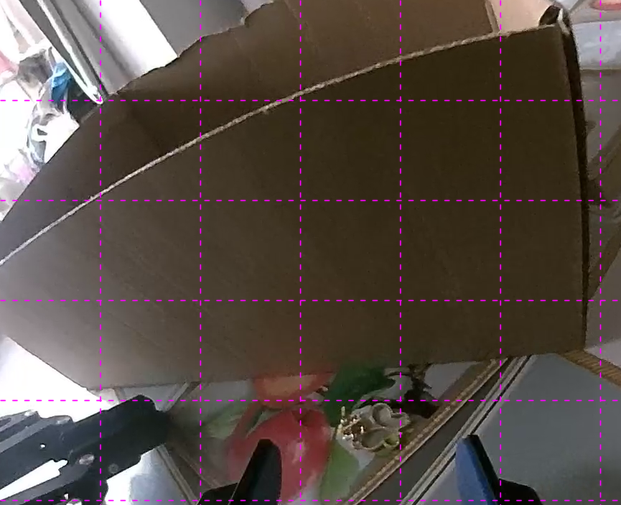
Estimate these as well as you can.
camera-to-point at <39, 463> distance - 14.6 centimeters
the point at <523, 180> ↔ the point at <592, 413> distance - 7.9 centimeters
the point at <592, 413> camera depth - 10.9 centimeters
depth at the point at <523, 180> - 8.8 centimeters
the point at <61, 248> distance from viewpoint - 13.7 centimeters
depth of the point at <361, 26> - 24.9 centimeters
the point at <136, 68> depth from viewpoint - 161.5 centimeters
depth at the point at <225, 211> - 11.4 centimeters
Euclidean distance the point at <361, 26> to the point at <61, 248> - 20.9 centimeters
